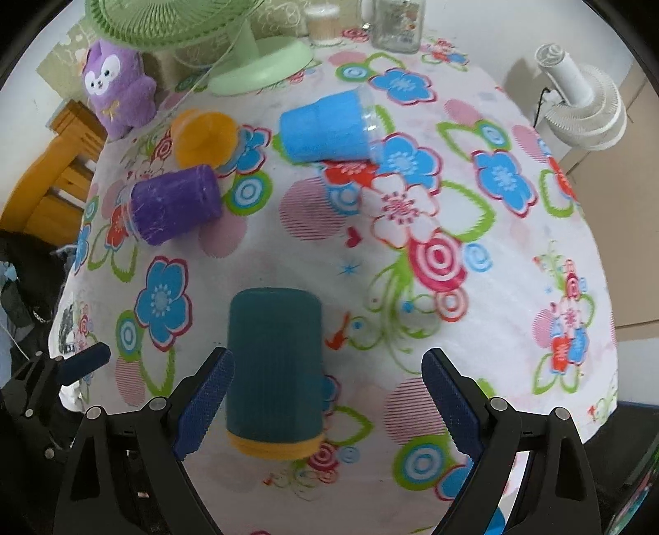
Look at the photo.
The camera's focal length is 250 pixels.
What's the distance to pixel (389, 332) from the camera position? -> About 19.1 cm.
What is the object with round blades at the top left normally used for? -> Blowing air to cool people
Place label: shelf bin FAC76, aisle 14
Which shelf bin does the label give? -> The label gives shelf bin FAC76.
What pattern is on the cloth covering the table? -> The cloth has colourful flowers, circles and leaves on a white background.
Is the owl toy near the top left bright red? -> No, the owl toy is purple.
